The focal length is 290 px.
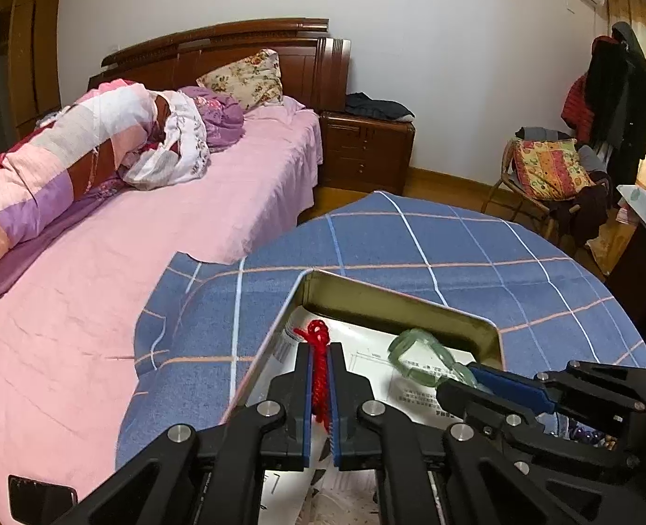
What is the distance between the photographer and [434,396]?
0.174 m

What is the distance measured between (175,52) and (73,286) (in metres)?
1.811

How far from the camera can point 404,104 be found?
1.685m

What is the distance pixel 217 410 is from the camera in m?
0.152

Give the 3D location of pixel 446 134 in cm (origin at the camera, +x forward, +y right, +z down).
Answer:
(178.1, 87.6, -91.7)

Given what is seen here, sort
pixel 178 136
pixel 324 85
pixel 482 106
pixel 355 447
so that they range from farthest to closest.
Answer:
pixel 482 106
pixel 324 85
pixel 178 136
pixel 355 447

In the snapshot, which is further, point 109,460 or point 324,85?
point 324,85

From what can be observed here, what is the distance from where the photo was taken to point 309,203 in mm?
1219

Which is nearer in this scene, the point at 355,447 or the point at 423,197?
the point at 355,447

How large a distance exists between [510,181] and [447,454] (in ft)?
4.807

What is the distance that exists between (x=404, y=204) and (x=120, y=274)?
0.487 meters

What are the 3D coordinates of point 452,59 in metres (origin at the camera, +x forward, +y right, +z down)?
(1.420, 0.862, -1.354)

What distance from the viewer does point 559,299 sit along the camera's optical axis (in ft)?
0.855

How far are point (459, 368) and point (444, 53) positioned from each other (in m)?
2.051

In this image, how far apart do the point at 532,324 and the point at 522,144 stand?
141.0 cm

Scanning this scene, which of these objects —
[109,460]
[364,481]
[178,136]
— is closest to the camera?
[364,481]

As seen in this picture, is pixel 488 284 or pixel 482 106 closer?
pixel 488 284

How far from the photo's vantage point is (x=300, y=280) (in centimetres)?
18.9

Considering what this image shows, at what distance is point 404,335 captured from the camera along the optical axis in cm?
15.7

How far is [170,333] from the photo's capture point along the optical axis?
32.9 centimetres

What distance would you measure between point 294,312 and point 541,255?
0.350 meters

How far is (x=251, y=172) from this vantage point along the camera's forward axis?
80.7 cm

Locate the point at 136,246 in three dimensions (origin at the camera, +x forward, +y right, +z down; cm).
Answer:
(49.7, -37.7, -3.8)
